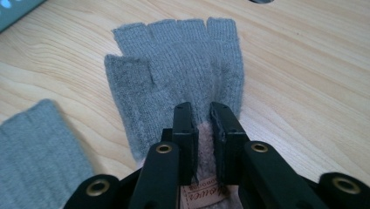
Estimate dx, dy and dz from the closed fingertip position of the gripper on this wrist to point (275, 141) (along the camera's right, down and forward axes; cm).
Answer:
(7.4, 2.8, 6.1)

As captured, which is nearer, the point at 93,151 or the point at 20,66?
the point at 93,151

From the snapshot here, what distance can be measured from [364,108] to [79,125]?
0.913 feet

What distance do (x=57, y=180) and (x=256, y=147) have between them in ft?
0.51

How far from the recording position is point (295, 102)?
0.625ft

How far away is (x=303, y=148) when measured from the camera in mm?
170

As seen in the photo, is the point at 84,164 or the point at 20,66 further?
the point at 20,66

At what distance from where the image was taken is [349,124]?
180 mm

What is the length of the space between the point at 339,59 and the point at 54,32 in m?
0.34

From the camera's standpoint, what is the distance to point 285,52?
0.22 metres

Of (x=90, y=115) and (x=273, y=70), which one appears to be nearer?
(x=90, y=115)

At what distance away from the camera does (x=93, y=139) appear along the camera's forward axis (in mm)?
173

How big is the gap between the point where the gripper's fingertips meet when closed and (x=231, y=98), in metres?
0.04

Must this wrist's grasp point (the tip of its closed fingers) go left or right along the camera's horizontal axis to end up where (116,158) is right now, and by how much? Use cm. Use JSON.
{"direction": "left", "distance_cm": 6.9}

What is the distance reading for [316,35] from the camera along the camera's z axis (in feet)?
0.76

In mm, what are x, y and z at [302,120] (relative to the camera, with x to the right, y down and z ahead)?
(114, 16, 182)

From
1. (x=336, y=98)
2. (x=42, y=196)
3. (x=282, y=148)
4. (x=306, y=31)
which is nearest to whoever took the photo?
(x=42, y=196)

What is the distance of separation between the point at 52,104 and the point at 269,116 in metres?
0.21

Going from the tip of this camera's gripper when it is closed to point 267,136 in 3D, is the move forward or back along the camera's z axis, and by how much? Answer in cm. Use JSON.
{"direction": "forward", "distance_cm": 6.3}

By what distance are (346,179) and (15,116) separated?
238 millimetres

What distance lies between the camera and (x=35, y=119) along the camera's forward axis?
0.17 meters

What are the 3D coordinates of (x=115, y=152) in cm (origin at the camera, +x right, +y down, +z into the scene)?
(-6.1, 4.3, 16.8)

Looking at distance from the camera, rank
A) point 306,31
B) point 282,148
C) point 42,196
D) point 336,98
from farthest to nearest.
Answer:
point 306,31 → point 336,98 → point 282,148 → point 42,196

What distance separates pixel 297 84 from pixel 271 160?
0.558 feet

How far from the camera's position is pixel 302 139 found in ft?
0.57

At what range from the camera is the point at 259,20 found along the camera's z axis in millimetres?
242

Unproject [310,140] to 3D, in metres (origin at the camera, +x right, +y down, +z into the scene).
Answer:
(0.115, 0.033, 0.173)
